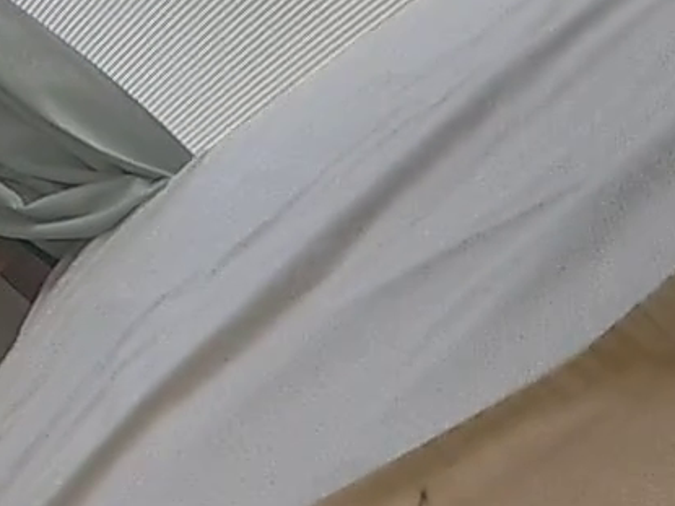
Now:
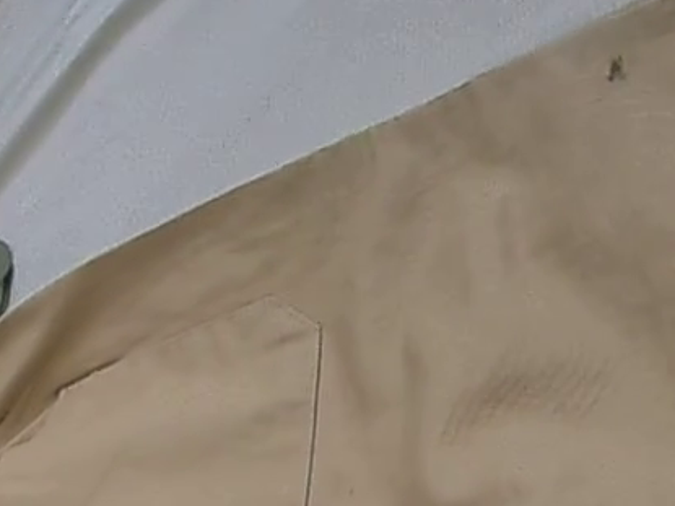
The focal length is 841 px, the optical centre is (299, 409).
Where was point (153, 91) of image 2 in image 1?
out of view
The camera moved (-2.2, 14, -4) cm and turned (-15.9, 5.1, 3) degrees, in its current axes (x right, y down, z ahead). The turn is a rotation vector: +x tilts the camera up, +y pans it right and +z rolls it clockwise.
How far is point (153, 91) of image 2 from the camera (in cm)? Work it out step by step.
Match in image 1: out of view, so can't triangulate
Estimated depth: about 53.2 cm
